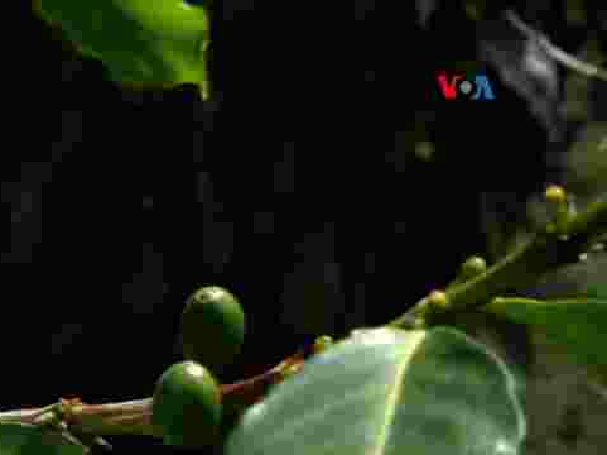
<question>Actual length of the cluster of green berries, please. A rough figure will do.</question>
<answer>Best guess, 1 inch.</answer>
<question>Could you estimate how far the cluster of green berries is from the camera? A rough figure will do.</question>
<answer>15 inches.</answer>
<question>I'm wondering whether the green coffee cherry seen at (187,406) is less wide than 0.89 inches.</question>
<answer>Yes.</answer>
